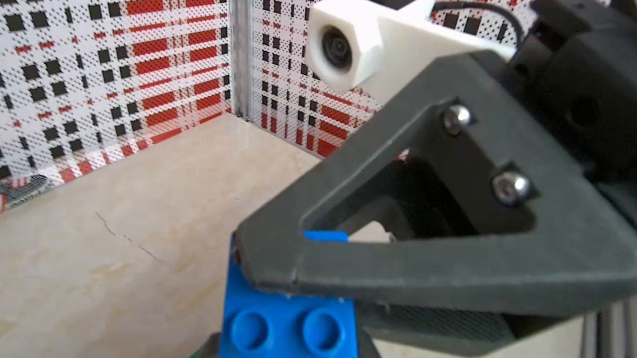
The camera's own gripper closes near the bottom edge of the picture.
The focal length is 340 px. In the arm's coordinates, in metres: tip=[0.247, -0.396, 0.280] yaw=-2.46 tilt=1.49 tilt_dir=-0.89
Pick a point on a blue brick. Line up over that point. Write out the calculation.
Blue brick: at (288, 340)
Where the gripper would land: (285, 349)
Gap right in the image ≈ 0.000 m
Gap up in the image ≈ -0.008 m (measured in the arm's xy plane; from this camera angle, the point appears above the landing spot)
Image right, in the arm's axes = (cos(yaw), sin(yaw)) = (cos(-2.46), sin(-2.46)) = (-0.777, -0.630)
Image up, in the arm's axes = (-sin(yaw), cos(yaw)) = (0.630, -0.777)
Move = gap right * image right + gap up * image up = 0.000 * (-0.777, -0.630) + (-0.008) * (0.630, -0.777) = (-0.005, 0.006) m
New position = tip + move = (0.247, -0.396) + (-0.005, 0.006) = (0.242, -0.390) m
Distance to move = sqrt((-0.005)^2 + 0.006^2) = 0.008 m
Lined up before the move (within 0.02 m)? 0.008 < 0.02, so yes
